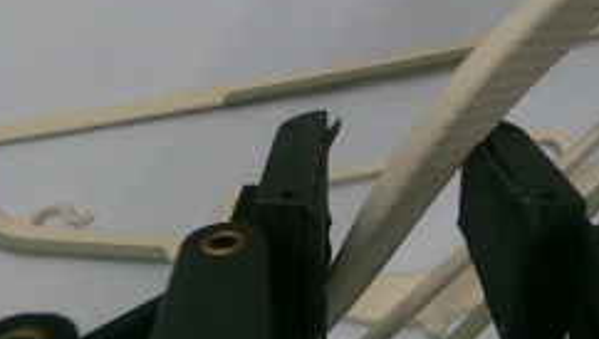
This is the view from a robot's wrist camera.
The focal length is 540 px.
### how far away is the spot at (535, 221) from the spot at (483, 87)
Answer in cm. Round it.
Around 2 centimeters.

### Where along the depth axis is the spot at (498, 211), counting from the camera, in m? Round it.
0.08 meters.

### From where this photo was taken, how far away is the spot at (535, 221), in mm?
Maybe 72 millimeters.

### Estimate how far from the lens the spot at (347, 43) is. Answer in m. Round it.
Around 0.28 meters.

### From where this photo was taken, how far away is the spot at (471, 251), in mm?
Its depth is about 95 millimeters.

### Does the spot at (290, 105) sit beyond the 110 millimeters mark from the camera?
Yep.

